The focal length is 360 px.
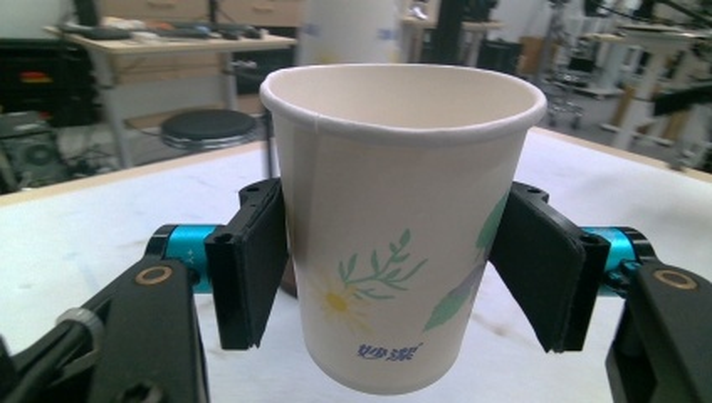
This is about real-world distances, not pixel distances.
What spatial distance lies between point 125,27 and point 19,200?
1.28m

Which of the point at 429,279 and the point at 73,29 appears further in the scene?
the point at 73,29

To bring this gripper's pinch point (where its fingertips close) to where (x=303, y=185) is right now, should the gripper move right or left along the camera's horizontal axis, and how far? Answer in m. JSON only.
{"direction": "left", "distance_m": 0.021}

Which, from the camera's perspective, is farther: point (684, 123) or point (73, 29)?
point (684, 123)

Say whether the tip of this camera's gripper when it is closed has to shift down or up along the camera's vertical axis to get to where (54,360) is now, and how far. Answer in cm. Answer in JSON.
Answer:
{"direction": "down", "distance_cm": 1.8}

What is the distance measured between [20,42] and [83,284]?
8.000 ft

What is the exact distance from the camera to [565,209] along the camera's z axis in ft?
1.28

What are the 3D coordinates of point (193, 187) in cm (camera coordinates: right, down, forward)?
(-16.7, -1.3, 37.6)

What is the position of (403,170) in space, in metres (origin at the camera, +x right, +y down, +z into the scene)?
(0.009, -0.005, 0.063)

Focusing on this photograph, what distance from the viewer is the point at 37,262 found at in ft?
0.85

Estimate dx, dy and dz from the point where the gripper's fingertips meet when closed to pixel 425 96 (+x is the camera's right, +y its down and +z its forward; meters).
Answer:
(0.011, -0.039, 0.001)

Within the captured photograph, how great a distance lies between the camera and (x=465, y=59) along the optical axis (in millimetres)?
2660

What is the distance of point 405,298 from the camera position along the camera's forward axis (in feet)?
0.26

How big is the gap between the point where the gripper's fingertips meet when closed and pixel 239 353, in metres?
0.14

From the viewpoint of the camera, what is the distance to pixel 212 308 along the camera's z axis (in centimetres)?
23.4

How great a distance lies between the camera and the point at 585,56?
4.13 m

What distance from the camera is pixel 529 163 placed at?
507 mm

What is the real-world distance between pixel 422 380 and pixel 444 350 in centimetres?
1.1

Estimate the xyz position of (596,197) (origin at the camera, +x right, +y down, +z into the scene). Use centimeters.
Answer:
(28.4, -0.3, 42.3)

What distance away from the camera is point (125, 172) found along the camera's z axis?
39.6cm

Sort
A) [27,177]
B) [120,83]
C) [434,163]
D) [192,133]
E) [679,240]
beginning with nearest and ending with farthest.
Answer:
[434,163], [679,240], [192,133], [27,177], [120,83]

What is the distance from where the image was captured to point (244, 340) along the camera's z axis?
7.8cm

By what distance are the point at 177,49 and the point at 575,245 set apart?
1.42 m

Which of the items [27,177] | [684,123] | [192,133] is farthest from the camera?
[684,123]

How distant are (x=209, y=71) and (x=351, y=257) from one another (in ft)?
6.46

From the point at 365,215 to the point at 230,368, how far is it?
16.9cm
